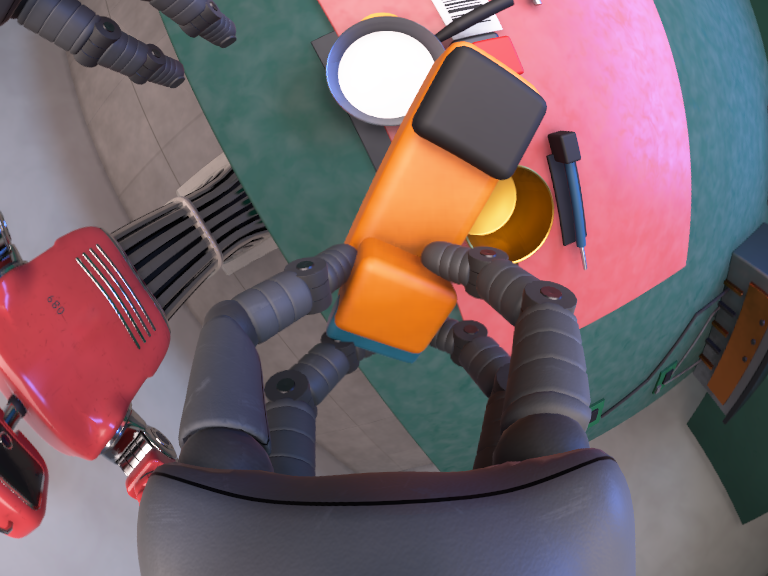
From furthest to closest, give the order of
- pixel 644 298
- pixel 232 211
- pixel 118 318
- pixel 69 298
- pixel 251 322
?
1. pixel 232 211
2. pixel 644 298
3. pixel 118 318
4. pixel 69 298
5. pixel 251 322

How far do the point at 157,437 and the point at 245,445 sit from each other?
21.35 inches

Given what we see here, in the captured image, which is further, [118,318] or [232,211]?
[232,211]

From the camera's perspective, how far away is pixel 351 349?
12.1cm

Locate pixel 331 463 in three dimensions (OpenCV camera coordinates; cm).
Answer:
(-46.1, 154.2, 219.5)

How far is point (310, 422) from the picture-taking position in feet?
0.29

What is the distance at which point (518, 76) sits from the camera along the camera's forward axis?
9.4cm

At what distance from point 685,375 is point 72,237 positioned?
2.19 metres

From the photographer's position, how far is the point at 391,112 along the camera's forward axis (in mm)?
368

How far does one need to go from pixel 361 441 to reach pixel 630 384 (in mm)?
1991

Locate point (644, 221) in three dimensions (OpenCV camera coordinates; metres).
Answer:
(0.590, -0.151, 0.455)

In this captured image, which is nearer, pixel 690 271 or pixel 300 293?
pixel 300 293

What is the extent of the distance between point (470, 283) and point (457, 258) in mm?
11

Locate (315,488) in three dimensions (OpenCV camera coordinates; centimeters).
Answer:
(-0.9, 2.7, 3.2)

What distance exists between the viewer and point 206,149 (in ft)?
3.46

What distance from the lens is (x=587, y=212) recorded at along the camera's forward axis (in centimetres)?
45.1

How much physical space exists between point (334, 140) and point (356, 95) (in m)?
0.08

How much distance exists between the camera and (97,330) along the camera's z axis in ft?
0.99

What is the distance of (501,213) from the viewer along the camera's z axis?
17.70 inches

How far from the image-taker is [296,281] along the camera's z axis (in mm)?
94

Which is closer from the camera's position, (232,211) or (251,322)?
(251,322)

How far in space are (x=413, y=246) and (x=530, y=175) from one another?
0.30m

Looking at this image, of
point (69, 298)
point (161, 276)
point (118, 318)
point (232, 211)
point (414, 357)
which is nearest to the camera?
point (414, 357)
